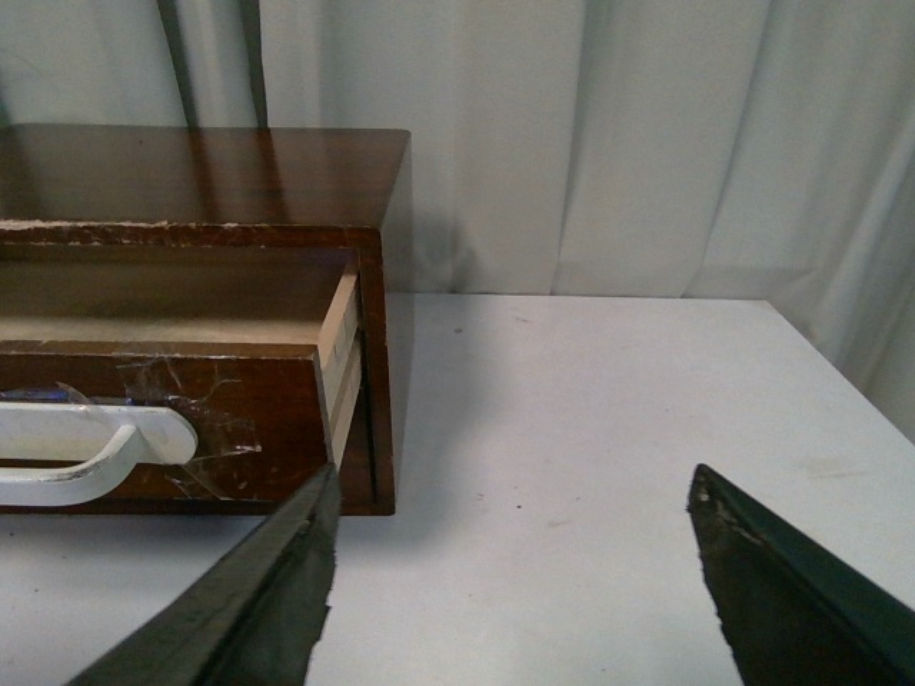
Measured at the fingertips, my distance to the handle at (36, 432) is two hundred eighteen millimetres.
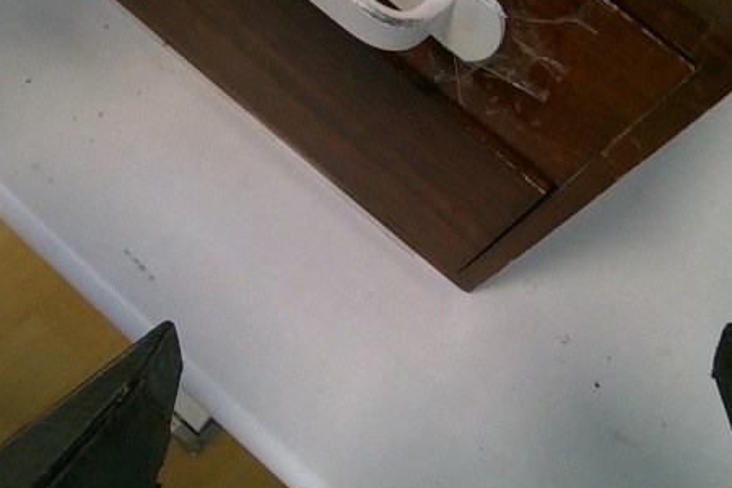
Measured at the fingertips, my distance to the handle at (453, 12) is one hundred fifty-one millimetres.
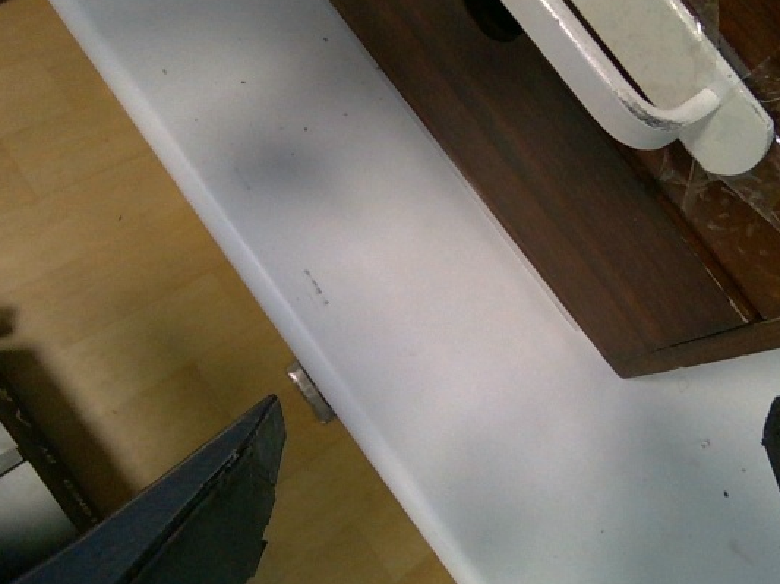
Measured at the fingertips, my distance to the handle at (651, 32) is one hundred thirty-four millimetres.
